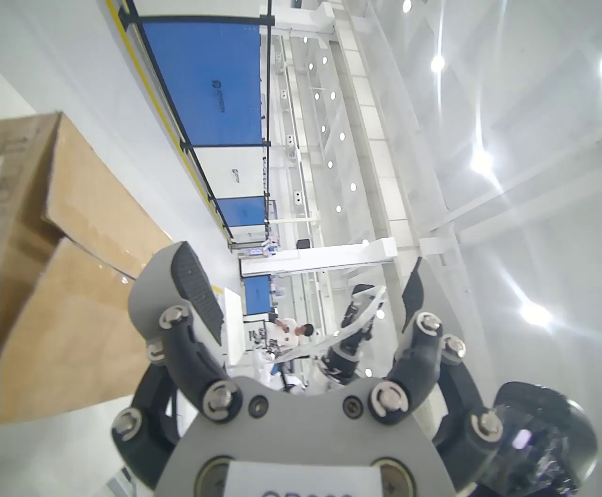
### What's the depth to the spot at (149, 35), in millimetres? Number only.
1662

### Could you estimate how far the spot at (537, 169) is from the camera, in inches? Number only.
128.2

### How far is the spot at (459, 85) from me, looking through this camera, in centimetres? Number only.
422.8

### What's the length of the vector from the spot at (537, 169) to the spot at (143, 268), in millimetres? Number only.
5025

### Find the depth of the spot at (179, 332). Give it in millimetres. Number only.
76

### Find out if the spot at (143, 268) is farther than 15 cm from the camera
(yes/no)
yes

